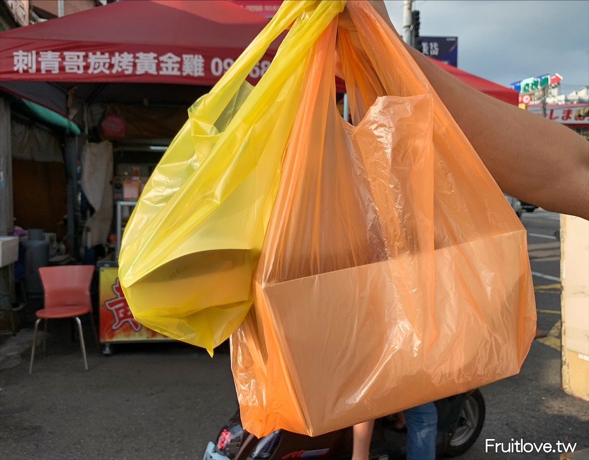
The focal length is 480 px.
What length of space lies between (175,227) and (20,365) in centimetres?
424

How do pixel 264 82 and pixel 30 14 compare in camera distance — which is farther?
pixel 30 14

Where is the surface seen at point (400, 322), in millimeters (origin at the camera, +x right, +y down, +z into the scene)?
(231, 201, 1049)

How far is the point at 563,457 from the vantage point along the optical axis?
1725 millimetres

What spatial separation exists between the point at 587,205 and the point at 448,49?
13.0 meters

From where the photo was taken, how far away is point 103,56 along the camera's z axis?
3926 millimetres

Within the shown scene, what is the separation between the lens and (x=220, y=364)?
4551 millimetres

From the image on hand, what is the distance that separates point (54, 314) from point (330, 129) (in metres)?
3.96

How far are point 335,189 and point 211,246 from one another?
0.31 meters

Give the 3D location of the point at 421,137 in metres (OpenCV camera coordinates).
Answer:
(0.29, -0.21, 1.09)

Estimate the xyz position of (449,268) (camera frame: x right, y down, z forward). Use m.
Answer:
(0.36, 0.09, 1.10)

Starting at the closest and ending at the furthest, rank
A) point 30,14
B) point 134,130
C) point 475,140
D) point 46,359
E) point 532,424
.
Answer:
point 475,140 → point 532,424 → point 46,359 → point 134,130 → point 30,14

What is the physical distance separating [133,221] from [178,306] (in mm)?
318

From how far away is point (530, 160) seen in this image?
120 cm

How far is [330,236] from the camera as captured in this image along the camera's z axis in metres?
1.05

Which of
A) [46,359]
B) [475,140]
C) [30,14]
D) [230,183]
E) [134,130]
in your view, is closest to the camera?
[230,183]

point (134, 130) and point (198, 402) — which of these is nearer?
point (198, 402)

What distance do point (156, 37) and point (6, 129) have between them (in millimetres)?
2565

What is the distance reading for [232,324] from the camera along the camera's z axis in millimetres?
1059

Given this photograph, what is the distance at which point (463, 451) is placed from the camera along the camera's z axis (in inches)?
117

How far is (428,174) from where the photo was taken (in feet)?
3.57

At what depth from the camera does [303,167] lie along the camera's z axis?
1015mm

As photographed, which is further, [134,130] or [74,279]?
[134,130]
